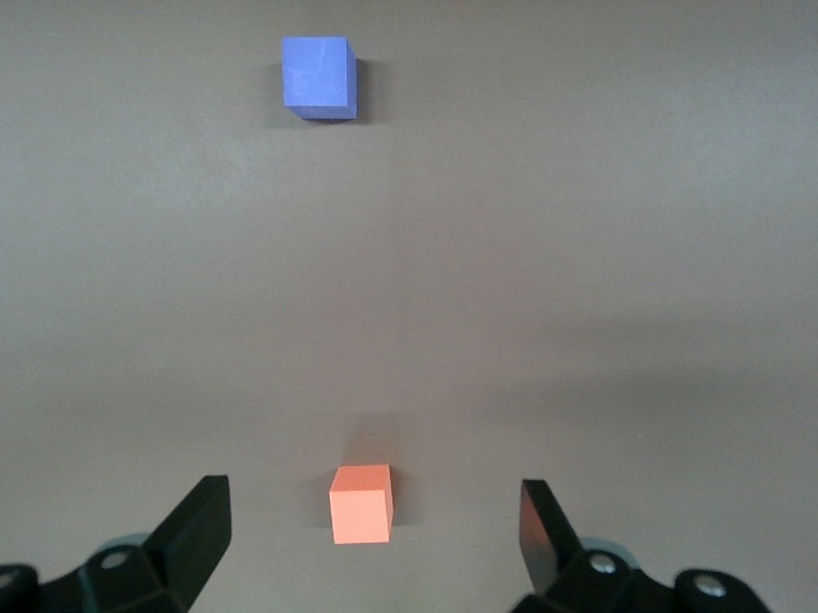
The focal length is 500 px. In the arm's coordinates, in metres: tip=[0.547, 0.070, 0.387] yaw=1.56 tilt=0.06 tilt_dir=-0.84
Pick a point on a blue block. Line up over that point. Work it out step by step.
Blue block: at (320, 70)
Going straight down, the gripper lands at: (413, 309)
Error right in the picture ≈ -0.080 m
Error up in the picture ≈ 0.230 m
Picture right, in the arm's axes = (cos(yaw), sin(yaw)) = (cos(1.56), sin(1.56)) = (0.011, 1.000)
Picture up, in the arm's axes = (-sin(yaw), cos(yaw)) = (-1.000, 0.011)
Move = error right × picture right + error up × picture up = -0.080 × (0.011, 1.000) + 0.230 × (-1.000, 0.011) = (-0.231, -0.077) m
Goal = tip + move = (0.547, 0.070) + (-0.231, -0.077) = (0.316, -0.007) m
Length of the move = √((-0.231)² + (-0.077)²) = 0.243 m
Already lined up (within 0.02 m)? 0.243 ≥ 0.02, so no
